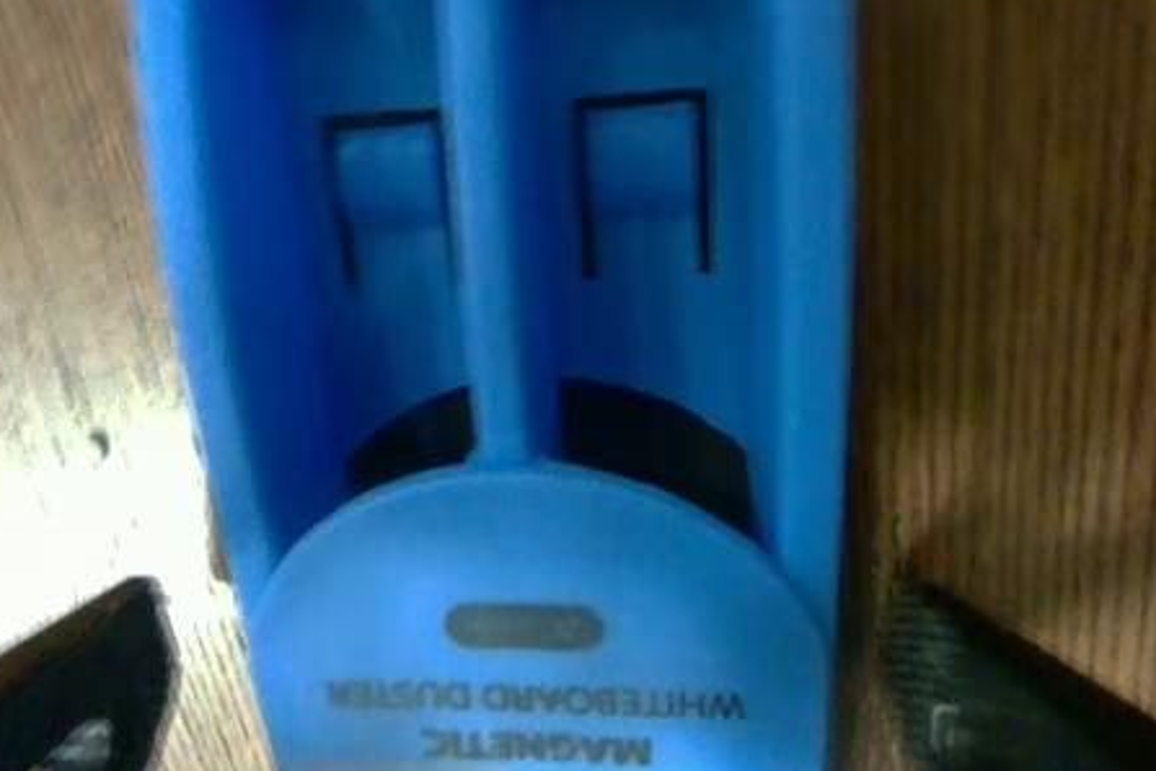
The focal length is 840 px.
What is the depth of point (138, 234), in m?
0.091
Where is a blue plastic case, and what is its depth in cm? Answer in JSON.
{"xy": [497, 53], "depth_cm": 6.2}
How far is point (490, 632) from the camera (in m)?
0.069
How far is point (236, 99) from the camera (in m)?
0.067
